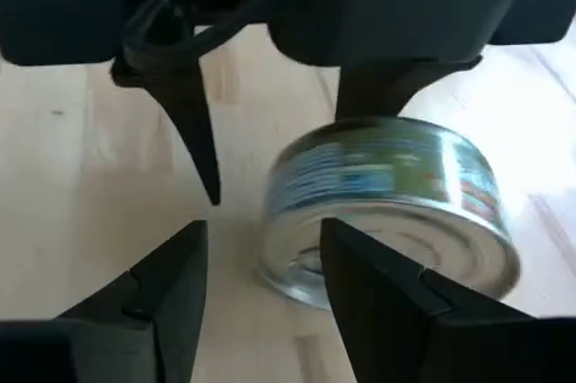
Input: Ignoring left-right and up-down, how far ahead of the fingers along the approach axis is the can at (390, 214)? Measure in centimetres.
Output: 0.8
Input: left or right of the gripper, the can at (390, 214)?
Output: right
